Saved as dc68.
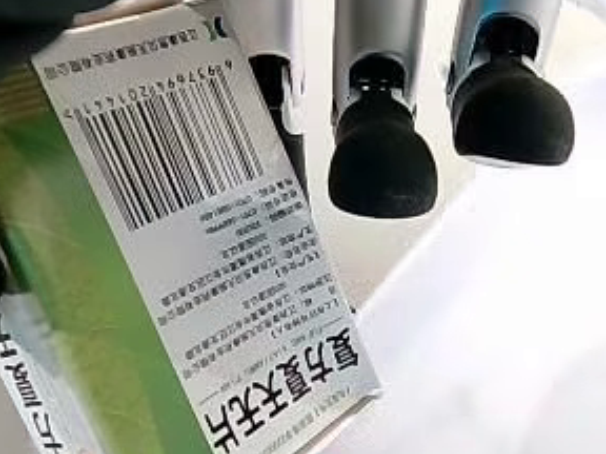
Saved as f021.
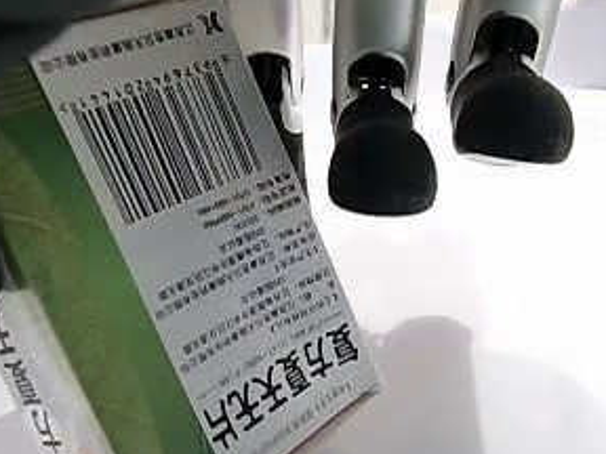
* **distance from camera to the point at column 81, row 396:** 80 mm
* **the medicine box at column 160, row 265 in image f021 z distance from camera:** 82 mm
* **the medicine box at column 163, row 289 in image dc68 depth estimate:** 79 mm
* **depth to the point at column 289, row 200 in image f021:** 93 mm
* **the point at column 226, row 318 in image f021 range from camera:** 85 mm
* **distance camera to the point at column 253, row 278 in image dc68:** 85 mm
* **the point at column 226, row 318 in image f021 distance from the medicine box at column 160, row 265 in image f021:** 11 mm
